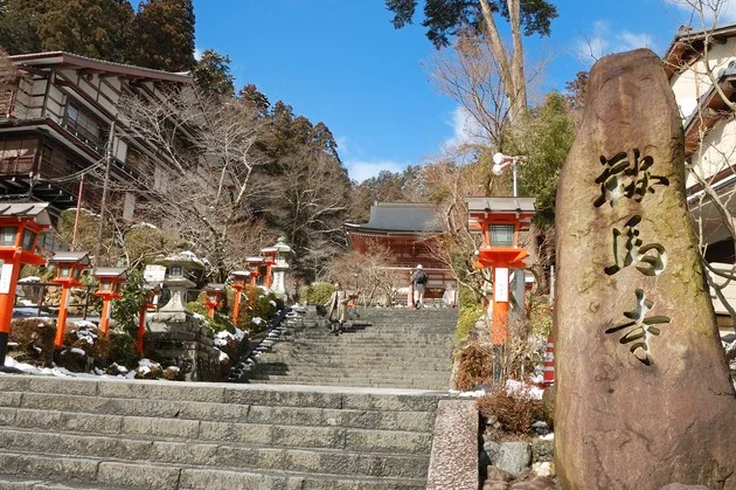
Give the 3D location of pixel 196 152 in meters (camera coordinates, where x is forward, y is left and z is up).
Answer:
(34.76, 9.99, 5.39)

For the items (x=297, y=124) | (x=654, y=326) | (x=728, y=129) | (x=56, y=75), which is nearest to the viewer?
(x=654, y=326)

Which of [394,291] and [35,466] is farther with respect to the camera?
[394,291]

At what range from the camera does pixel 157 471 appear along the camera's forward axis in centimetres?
454

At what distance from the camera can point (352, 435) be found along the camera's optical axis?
4946mm

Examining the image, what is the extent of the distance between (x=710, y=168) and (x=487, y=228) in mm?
6008

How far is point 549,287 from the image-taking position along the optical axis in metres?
18.1

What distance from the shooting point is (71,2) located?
107 ft

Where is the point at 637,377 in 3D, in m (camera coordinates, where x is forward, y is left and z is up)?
(3.85, -1.79, -0.88)

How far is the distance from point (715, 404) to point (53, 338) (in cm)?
1065

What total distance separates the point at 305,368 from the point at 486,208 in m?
6.74

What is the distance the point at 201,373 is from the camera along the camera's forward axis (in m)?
12.9

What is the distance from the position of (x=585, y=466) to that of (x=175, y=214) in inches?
889

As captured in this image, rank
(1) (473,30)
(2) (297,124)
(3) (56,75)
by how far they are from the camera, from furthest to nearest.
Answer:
(2) (297,124) > (3) (56,75) > (1) (473,30)

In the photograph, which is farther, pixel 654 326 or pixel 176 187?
pixel 176 187

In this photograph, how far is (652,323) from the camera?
395 cm

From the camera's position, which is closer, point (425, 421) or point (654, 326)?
point (654, 326)

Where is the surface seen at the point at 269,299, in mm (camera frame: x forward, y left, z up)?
(19142, 3193, -1784)

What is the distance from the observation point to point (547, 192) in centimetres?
1756

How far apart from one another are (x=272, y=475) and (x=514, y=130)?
50.6ft

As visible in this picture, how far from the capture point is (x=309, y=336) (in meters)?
17.1

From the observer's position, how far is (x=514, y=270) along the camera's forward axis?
13032mm

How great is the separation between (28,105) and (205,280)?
568 inches
